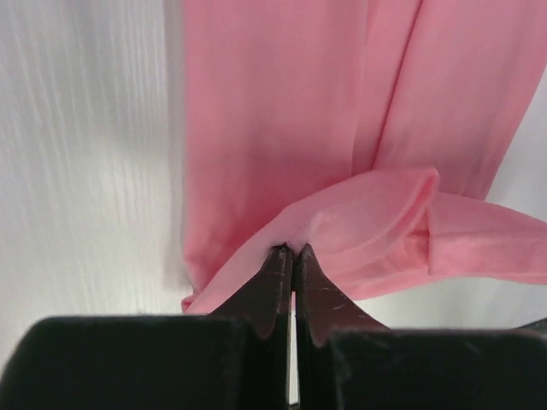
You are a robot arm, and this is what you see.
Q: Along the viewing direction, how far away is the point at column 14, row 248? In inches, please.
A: Around 6.8 inches.
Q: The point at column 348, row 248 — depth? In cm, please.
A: 16.2 centimetres.
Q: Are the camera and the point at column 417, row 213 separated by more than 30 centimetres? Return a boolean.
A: false
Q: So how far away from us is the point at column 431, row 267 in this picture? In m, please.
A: The camera is 0.190 metres from the point at column 431, row 267.
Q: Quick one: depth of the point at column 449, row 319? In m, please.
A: Somewhere near 0.354 metres.
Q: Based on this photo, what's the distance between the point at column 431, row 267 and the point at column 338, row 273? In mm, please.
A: I'd say 55 millimetres.
